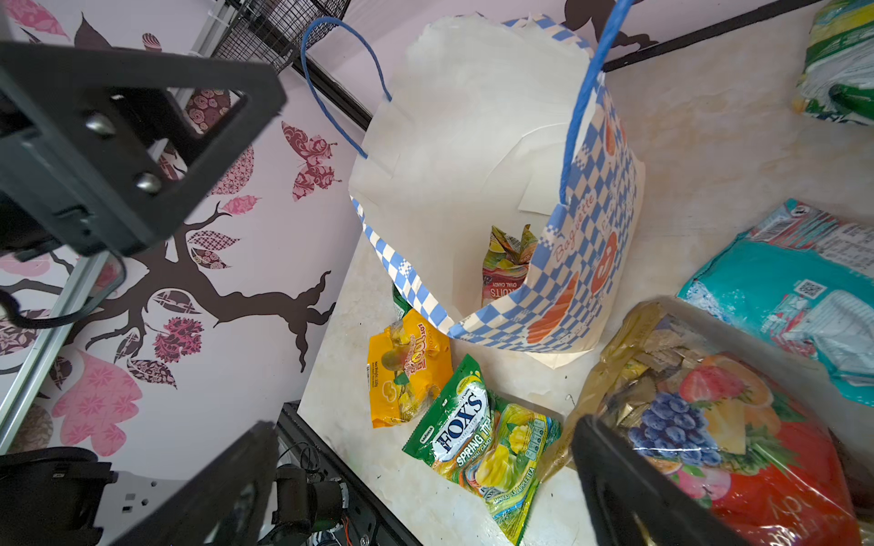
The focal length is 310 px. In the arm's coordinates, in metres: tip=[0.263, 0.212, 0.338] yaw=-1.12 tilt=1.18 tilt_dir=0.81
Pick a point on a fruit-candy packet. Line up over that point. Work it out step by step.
Fruit-candy packet: at (408, 355)
Going straight down, the gripper lands at: (644, 468)
Error right in the picture ≈ -0.259 m
Error up in the picture ≈ 0.138 m
Picture right, in the arm's axes = (cos(yaw), sin(yaw)) = (cos(-1.12), sin(-1.12)) = (0.436, -0.900)
Picture up, in the arm's axes = (-sin(yaw), cos(yaw)) = (0.900, 0.436)
Move = error right * picture right + error up * picture up = -0.259 * (0.436, -0.900) + 0.138 * (0.900, 0.436) = (0.011, 0.293) m
New position = tip + move = (0.263, 0.212) + (0.011, 0.293) = (0.274, 0.505) m
Distance to move = sqrt(0.011^2 + 0.293^2) = 0.293 m
Lined up before the move (within 0.02 m)? 0.293 >= 0.02, so no
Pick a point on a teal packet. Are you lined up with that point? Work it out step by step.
Teal packet: at (787, 285)
Going straight down, the gripper lands at: (644, 468)
Error right in the picture ≈ 0.152 m
Error up in the picture ≈ 0.116 m
Picture right, in the arm's axes = (cos(yaw), sin(yaw)) = (cos(-1.12), sin(-1.12)) = (0.436, -0.900)
Picture up, in the arm's axes = (-sin(yaw), cos(yaw)) = (0.900, 0.436)
Move = error right * picture right + error up * picture up = 0.152 * (0.436, -0.900) + 0.116 * (0.900, 0.436) = (0.171, -0.086) m
New position = tip + move = (0.263, 0.212) + (0.171, -0.086) = (0.434, 0.126) m
Distance to move = sqrt(0.171^2 + (-0.086)^2) = 0.191 m
Lined up (within 0.02 m)? 0.191 >= 0.02, so no
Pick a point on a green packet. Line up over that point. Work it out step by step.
Green packet: at (480, 438)
Going straight down, the gripper lands at: (644, 468)
Error right in the picture ≈ -0.162 m
Error up in the picture ≈ 0.030 m
Picture right, in the arm's axes = (cos(yaw), sin(yaw)) = (cos(-1.12), sin(-1.12)) = (0.436, -0.900)
Picture up, in the arm's axes = (-sin(yaw), cos(yaw)) = (0.900, 0.436)
Move = error right * picture right + error up * picture up = -0.162 * (0.436, -0.900) + 0.030 * (0.900, 0.436) = (-0.044, 0.159) m
New position = tip + move = (0.263, 0.212) + (-0.044, 0.159) = (0.219, 0.371) m
Distance to move = sqrt((-0.044)^2 + 0.159^2) = 0.165 m
Lined up before the move (within 0.02 m)? 0.165 >= 0.02, so no
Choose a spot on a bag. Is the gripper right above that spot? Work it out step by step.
Bag: at (459, 167)
Going straight down, the gripper lands at: (644, 468)
Error right in the picture ≈ -0.098 m
Error up in the picture ≈ 0.356 m
Picture right, in the arm's axes = (cos(yaw), sin(yaw)) = (cos(-1.12), sin(-1.12)) = (0.436, -0.900)
Picture up, in the arm's axes = (-sin(yaw), cos(yaw)) = (0.900, 0.436)
Move = error right * picture right + error up * picture up = -0.098 * (0.436, -0.900) + 0.356 * (0.900, 0.436) = (0.278, 0.243) m
New position = tip + move = (0.263, 0.212) + (0.278, 0.243) = (0.541, 0.455) m
Distance to move = sqrt(0.278^2 + 0.243^2) = 0.369 m
Lined up (within 0.02 m)? 0.369 >= 0.02, so no
